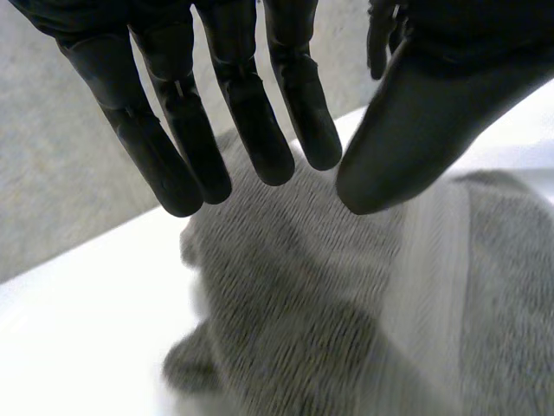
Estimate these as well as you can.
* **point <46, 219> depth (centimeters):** 58
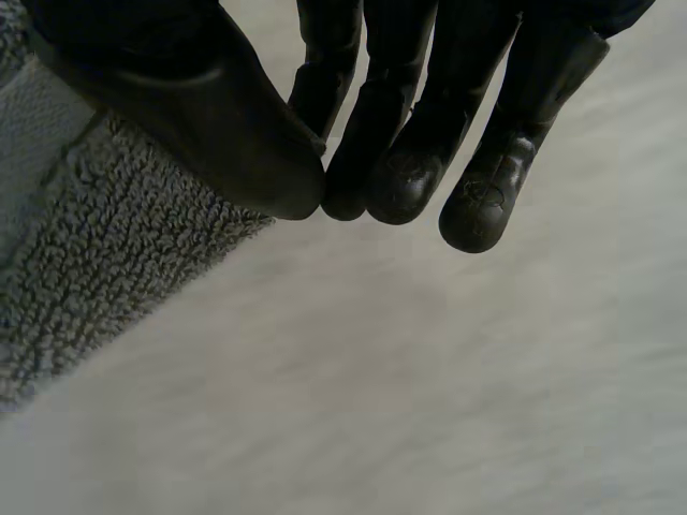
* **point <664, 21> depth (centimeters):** 58
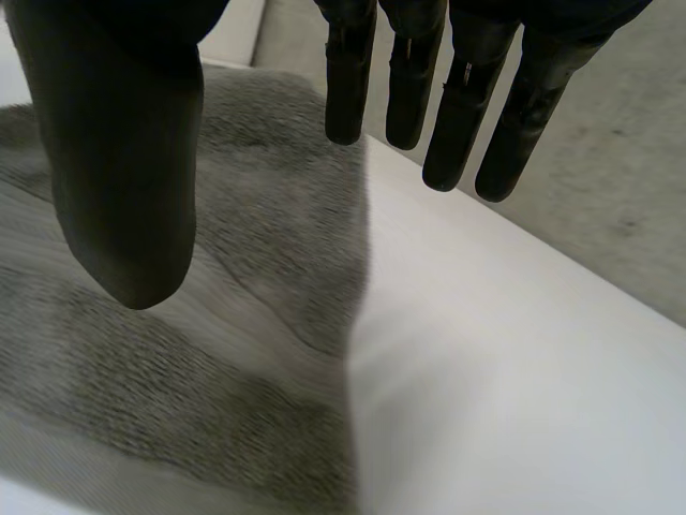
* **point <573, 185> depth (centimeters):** 57
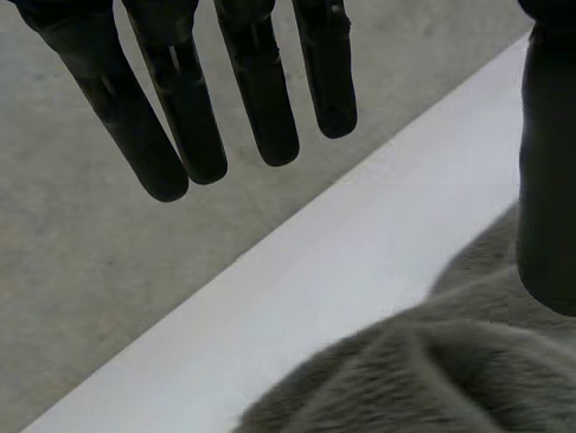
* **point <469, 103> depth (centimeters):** 67
